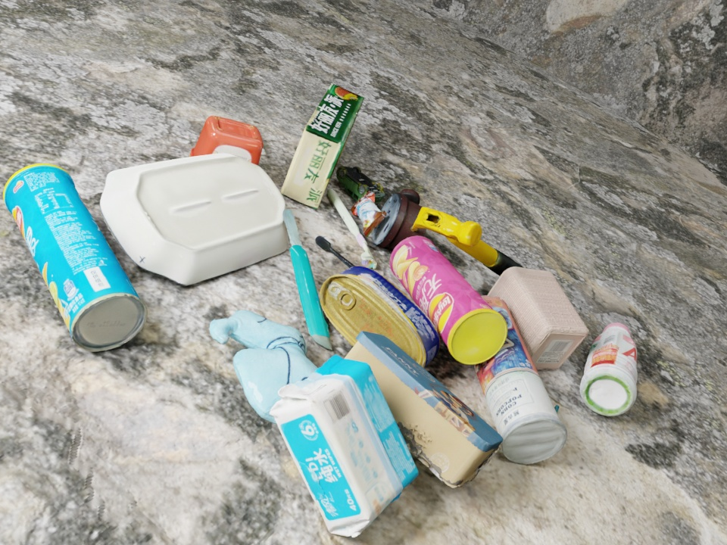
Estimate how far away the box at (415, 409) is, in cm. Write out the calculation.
Opposite edges: (349, 351), (481, 466)
True span across the view ≈ 17.5 cm
Span in the image = √((481 - 349)² + (466 - 351)²) = 175 px
Focal length ≈ 690 px
Distance = focal length × true span / span in the image = 690 × 17.5 / 175 = 69.0 cm
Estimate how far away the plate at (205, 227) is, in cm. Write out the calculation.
Opposite edges: (100, 207), (285, 207)
True span across the view ≈ 22.0 cm
Span in the image = 285 - 100 = 185 px
Distance = focal length × true span / span in the image = 690 × 22.0 / 185 = 82.1 cm
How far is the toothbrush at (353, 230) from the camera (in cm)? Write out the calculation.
Opposite edges: (331, 186), (372, 269)
True span across the view ≈ 13.4 cm
Span in the image = √((372 - 331)² + (269 - 186)²) = 93 px
Distance = focal length × true span / span in the image = 690 × 13.4 / 93 = 99.4 cm
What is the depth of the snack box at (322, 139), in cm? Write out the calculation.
Opposite edges: (344, 88), (297, 201)
True span across the view ≈ 19.1 cm
Span in the image = √((344 - 297)² + (201 - 88)²) = 122 px
Distance = focal length × true span / span in the image = 690 × 19.1 / 122 = 108.0 cm
